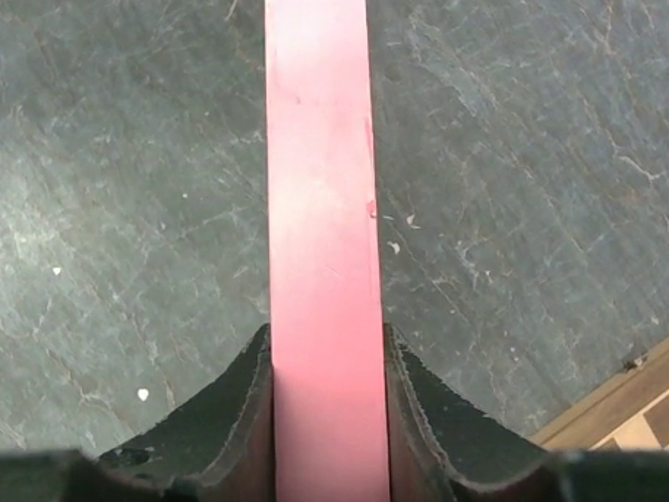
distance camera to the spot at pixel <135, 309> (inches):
16.4
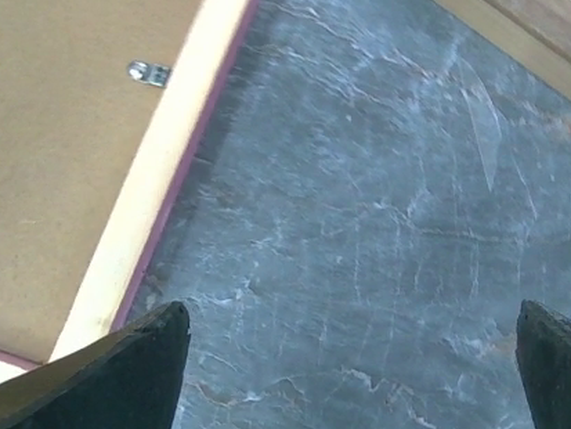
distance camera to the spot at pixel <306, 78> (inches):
9.7
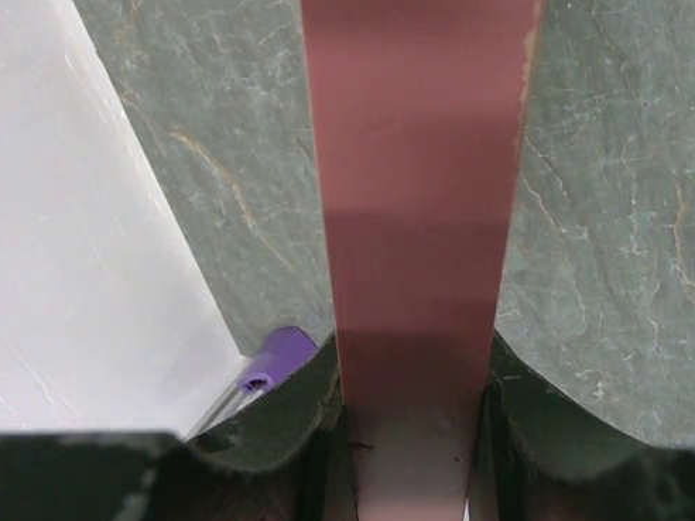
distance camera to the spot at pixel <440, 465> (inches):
4.1
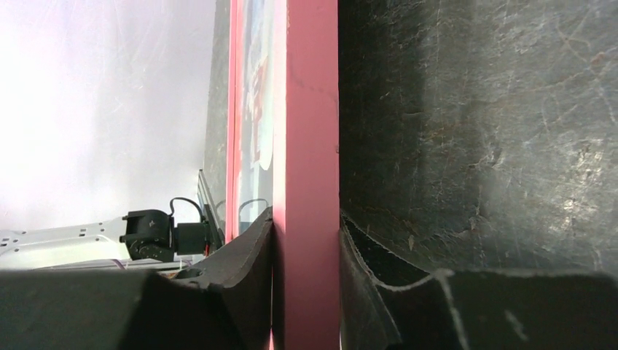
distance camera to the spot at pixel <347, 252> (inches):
3.7
